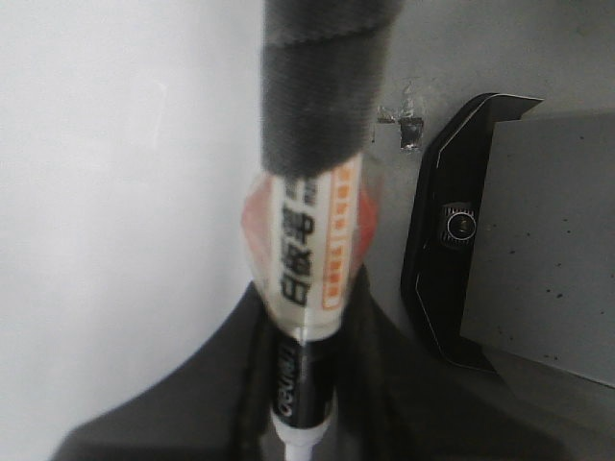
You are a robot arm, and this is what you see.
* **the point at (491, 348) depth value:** 738 mm
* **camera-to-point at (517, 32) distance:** 1010 mm
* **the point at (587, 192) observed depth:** 583 mm
